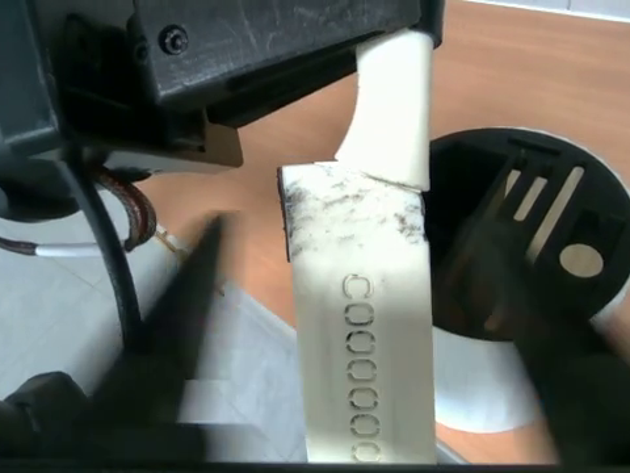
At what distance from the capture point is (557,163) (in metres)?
0.247

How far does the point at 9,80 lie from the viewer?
0.337ft

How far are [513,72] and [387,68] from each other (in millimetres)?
553

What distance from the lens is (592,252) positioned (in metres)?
0.213

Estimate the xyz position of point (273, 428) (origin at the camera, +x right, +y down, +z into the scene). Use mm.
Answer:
(-112, 528, 1182)

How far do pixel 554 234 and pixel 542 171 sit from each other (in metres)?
0.047

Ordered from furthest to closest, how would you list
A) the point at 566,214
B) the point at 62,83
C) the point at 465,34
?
the point at 465,34
the point at 566,214
the point at 62,83

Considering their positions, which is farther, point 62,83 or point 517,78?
point 517,78

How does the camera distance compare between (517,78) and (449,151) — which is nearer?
(449,151)

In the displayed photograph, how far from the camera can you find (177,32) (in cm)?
11.7

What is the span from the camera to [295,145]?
0.624 metres

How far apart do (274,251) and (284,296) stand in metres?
0.065

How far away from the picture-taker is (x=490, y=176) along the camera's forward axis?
26.1 centimetres

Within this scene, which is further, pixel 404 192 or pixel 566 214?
pixel 566 214

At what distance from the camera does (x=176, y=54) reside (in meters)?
0.117

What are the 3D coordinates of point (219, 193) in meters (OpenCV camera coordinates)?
(-0.134, -0.060, 0.610)

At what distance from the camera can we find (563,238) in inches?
8.68

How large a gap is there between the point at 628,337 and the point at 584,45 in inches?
16.56

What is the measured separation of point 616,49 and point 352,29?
2.014 ft

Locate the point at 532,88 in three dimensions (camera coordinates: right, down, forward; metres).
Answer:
(0.285, -0.194, 0.556)

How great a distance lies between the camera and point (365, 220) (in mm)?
110

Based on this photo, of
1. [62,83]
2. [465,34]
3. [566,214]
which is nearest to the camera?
[62,83]

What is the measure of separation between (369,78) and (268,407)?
4.017 feet
